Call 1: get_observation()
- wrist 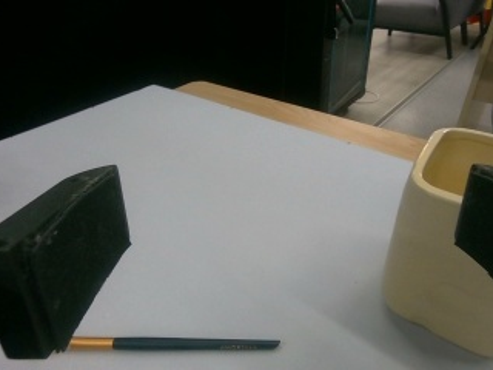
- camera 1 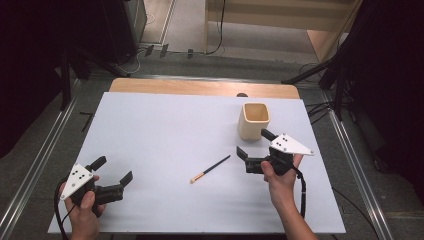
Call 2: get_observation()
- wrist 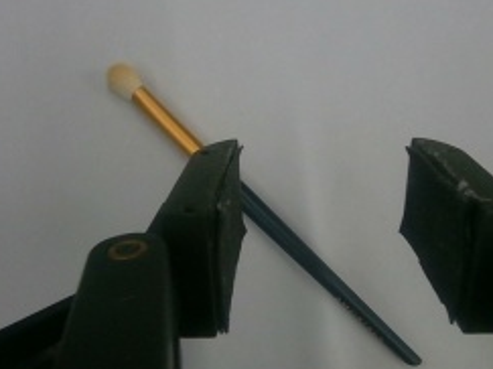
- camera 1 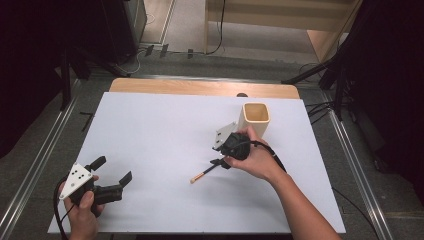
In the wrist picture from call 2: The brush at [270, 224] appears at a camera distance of 16 centimeters.
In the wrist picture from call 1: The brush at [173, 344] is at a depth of 22 centimeters.
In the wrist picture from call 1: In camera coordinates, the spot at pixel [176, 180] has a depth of 39 centimeters.
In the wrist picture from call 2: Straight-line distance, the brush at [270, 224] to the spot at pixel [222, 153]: 7 centimeters.
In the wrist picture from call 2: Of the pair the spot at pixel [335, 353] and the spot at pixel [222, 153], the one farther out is the spot at pixel [335, 353].
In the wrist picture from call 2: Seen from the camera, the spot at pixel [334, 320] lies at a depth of 16 centimeters.
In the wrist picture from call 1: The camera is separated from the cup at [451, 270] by 17 centimeters.
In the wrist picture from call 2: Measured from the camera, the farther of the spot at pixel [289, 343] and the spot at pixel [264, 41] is the spot at pixel [264, 41].
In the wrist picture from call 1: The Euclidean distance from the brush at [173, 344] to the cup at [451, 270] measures 18 centimeters.
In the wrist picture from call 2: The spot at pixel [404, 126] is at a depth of 18 centimeters.
